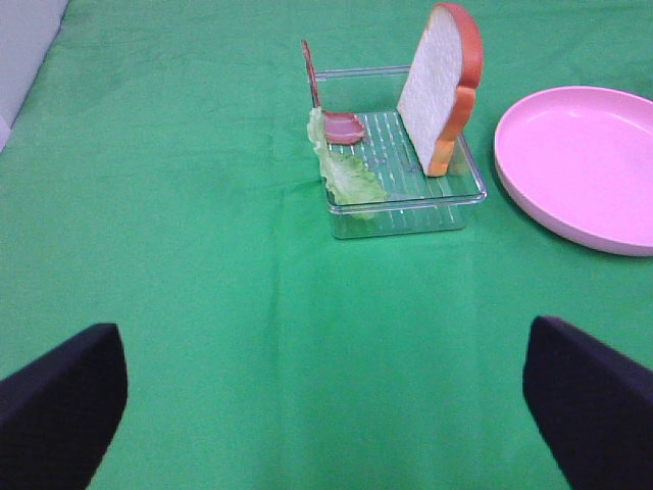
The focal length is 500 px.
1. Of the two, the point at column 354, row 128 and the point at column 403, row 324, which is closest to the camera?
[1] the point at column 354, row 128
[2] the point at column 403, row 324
[2] the point at column 403, row 324
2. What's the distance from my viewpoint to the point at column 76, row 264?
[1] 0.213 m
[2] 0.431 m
[2] 0.431 m
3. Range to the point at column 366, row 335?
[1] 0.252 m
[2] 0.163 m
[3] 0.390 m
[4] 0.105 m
[3] 0.390 m
